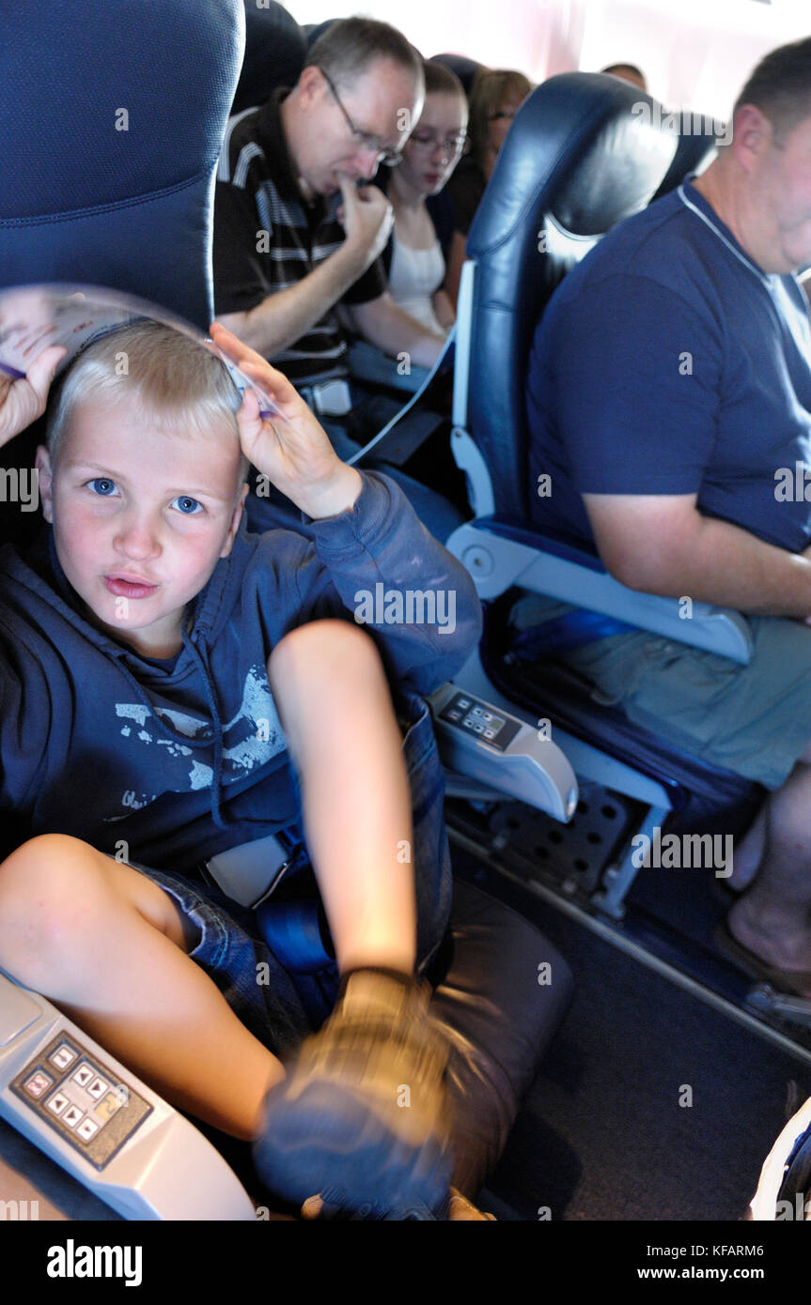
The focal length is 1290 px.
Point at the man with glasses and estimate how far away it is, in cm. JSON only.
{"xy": [320, 214], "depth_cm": 192.3}
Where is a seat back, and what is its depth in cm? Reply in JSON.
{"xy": [541, 241], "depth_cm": 154.3}
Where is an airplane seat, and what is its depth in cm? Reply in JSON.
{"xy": [506, 549], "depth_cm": 156.7}
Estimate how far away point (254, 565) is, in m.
1.26
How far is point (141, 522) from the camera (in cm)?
113.3
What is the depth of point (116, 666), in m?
1.18
